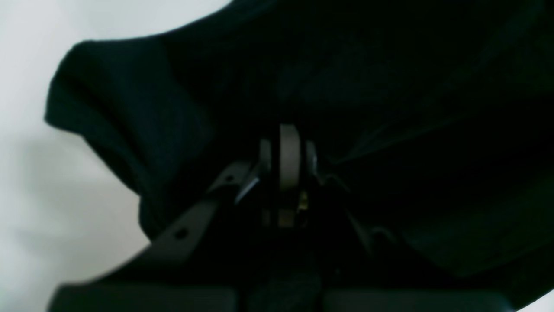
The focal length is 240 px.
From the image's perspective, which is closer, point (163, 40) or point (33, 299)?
point (163, 40)

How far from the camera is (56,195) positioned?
16.6 centimetres

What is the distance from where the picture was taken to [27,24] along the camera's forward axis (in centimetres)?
12.9

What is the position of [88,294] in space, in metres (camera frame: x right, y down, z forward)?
(-0.033, 0.023, 0.040)

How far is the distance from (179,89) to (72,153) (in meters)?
0.10

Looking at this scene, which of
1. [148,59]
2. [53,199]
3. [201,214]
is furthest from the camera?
[53,199]

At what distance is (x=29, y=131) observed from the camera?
153mm

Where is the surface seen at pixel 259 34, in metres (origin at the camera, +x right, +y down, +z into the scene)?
(-0.010, -0.054, 0.103)

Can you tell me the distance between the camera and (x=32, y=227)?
18.3 cm

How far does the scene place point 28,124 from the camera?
0.496 ft

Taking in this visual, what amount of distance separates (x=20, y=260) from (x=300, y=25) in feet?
0.97

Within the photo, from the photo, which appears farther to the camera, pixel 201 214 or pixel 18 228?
pixel 18 228

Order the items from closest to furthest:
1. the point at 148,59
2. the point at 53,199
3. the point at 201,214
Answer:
the point at 201,214 → the point at 148,59 → the point at 53,199

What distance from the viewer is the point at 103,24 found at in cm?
12.0

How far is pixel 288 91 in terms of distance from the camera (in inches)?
4.45

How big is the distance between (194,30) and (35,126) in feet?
0.44

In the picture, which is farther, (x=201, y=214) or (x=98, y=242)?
(x=98, y=242)

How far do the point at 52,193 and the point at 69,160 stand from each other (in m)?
0.04

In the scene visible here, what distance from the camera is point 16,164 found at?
0.540 ft

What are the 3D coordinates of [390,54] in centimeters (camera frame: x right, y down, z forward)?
(5.4, -5.1, 11.6)

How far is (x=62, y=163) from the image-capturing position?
15.6cm

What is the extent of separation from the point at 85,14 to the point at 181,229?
0.13m

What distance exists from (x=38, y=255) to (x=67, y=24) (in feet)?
0.62
